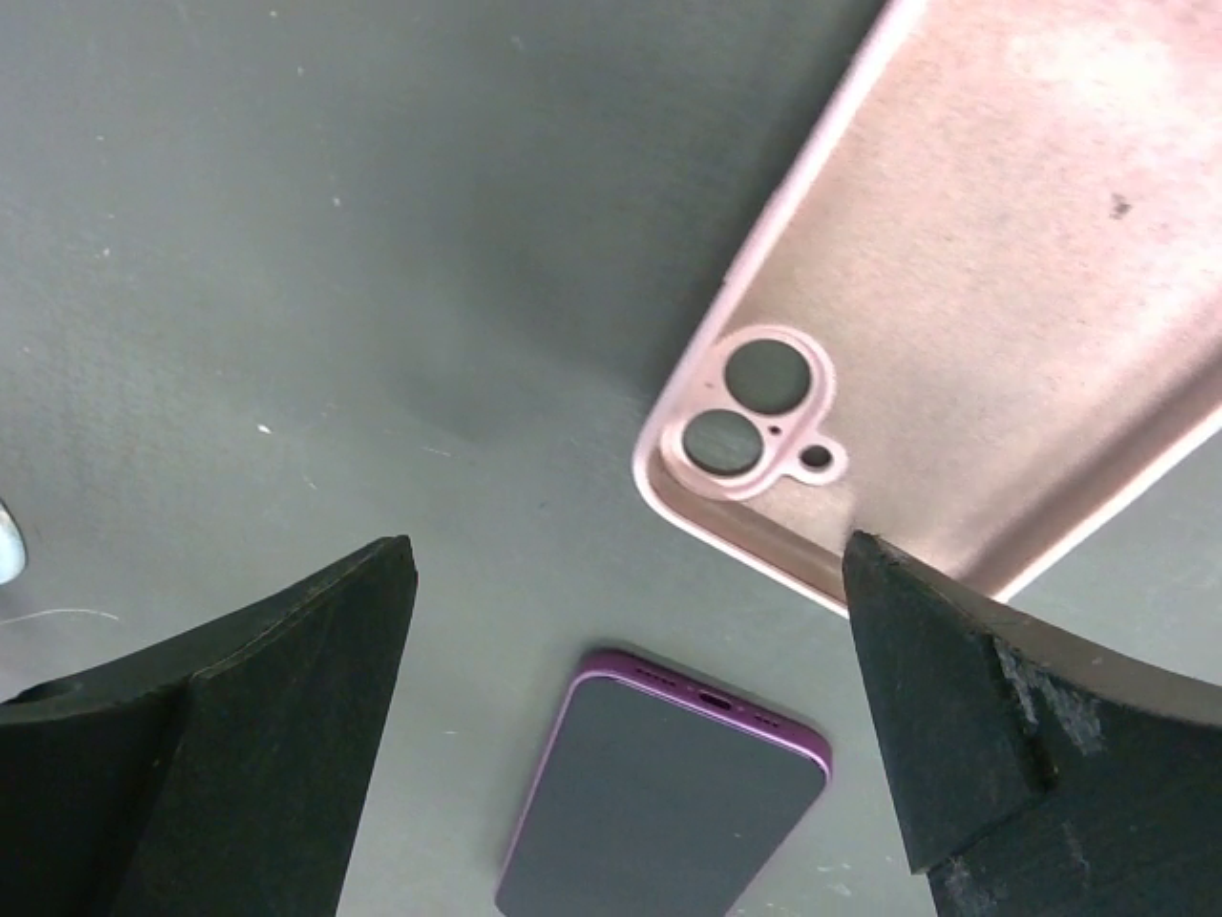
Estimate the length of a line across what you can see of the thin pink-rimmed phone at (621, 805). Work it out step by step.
Physical size ≈ 7.0 cm
Edges: (538, 773), (764, 861)
Apparent size = √((764 - 538)² + (861 - 773)²) = 243 px
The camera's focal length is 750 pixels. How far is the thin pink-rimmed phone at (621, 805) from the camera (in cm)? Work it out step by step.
Depth = focal length × physical size / apparent size = 750 × 7.0 / 243 = 21.6 cm
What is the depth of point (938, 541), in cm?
14.6
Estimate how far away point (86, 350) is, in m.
0.189
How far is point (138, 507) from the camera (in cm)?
21.9
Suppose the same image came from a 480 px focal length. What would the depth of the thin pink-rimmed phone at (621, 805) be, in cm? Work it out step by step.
Depth = focal length × physical size / apparent size = 480 × 7.0 / 243 = 13.8 cm
